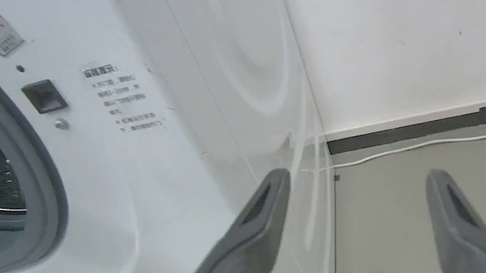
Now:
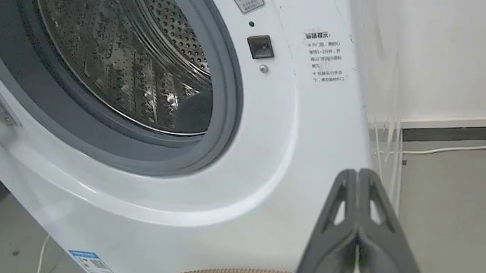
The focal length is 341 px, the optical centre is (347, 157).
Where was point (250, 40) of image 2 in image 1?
[28, 89]
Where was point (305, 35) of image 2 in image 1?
[83, 74]
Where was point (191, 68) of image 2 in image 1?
hidden
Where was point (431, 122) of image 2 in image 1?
[356, 129]
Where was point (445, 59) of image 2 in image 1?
[356, 61]
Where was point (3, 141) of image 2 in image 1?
out of view
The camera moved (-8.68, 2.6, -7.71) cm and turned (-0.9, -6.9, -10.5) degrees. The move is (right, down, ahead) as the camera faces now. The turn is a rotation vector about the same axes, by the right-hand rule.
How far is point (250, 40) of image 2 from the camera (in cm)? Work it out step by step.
Same point in image 1: (28, 89)
Lens distortion: too large to triangulate
Depth ≈ 32.9 cm
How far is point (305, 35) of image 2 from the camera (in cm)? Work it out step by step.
Same point in image 1: (83, 74)
Lens distortion: small
Without the rotation = (83, 74) rotated by (0.9, 6.9, 10.5) degrees = (160, 35)
Disparity in x = 160 - 305 = -145 px
Pixels from centre = 160 - 347 = -187 px
Depth = (focal length * move right - pixels from centre * move ahead) / disparity = (341 * (-8.68) - (-187) * (-7.71)) / (-145) = (-2959.88 - 1441.77) / (-145) = -4401.65 / (-145) = 30.4 cm
